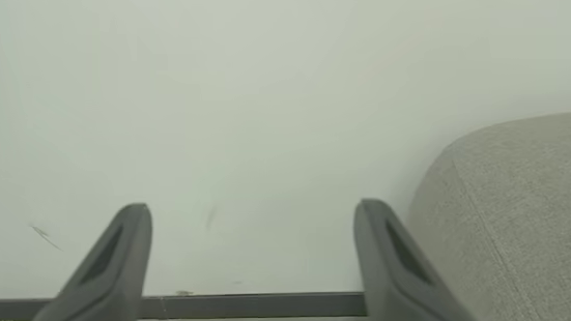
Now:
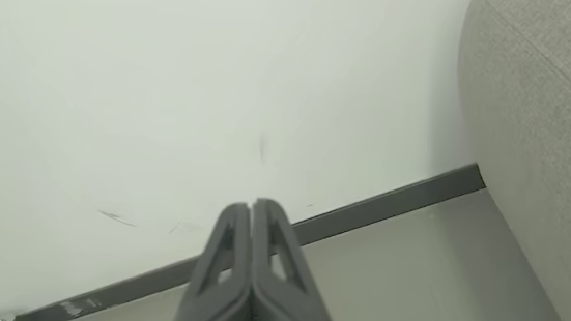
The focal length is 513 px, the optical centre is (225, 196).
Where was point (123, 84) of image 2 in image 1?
[100, 115]
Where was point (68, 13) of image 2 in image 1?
[70, 33]
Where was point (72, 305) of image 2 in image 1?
out of view
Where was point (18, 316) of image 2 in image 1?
out of view
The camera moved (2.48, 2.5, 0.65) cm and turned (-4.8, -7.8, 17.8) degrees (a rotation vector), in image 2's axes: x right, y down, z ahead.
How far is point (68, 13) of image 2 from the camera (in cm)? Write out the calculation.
Match in image 1: (70, 33)
Lens distortion: small
With the camera's turn undone = (70, 33) rotated by (4.8, 7.8, -17.8) degrees = (92, 37)
Disparity in x = 92 - 68 = 24 px
Pixels from centre = 92 - 225 = -133 px
Depth = (focal length · move right - pixels from centre · move ahead) / disparity = (513 · 2.48 - (-133) · 0.65) / 24 = (1272.24 - (-86.45)) / 24 = 1358.69 / 24 = 56.6 cm
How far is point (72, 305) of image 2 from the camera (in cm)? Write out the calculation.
Match in image 1: out of view, so can't triangulate
Depth by eye ≈ 92.7 cm
